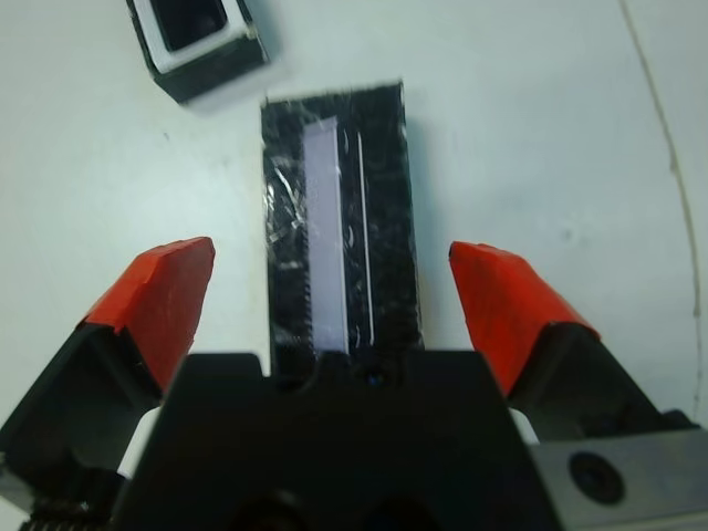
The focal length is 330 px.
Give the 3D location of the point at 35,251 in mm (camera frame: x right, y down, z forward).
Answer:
(-156, -14, 172)

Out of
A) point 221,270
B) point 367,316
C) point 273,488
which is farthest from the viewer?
point 221,270

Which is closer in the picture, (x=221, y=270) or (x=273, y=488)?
(x=273, y=488)

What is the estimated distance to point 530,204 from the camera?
0.464ft

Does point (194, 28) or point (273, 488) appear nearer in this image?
point (273, 488)

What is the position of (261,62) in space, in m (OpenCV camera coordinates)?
(-0.035, -0.104, 0.160)

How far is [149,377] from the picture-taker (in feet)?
0.272

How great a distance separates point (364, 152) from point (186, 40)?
95mm

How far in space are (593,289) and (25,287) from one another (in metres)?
0.270

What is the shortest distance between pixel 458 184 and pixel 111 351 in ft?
0.459

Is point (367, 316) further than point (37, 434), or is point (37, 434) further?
point (367, 316)

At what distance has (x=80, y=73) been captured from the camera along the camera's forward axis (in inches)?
6.85

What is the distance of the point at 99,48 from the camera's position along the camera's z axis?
173 millimetres

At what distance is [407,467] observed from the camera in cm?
4.3

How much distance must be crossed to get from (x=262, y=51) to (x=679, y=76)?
0.605 feet

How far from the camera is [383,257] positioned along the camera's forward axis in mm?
124

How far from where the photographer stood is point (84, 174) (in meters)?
0.172

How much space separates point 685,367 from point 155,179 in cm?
25.0

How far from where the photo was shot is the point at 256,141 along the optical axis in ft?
0.530

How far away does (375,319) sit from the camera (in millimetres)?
123

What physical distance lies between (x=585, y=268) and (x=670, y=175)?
0.172 ft

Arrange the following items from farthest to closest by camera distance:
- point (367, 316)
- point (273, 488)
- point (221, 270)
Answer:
point (221, 270)
point (367, 316)
point (273, 488)

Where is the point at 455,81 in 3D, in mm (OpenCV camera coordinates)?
(55, -89, 149)
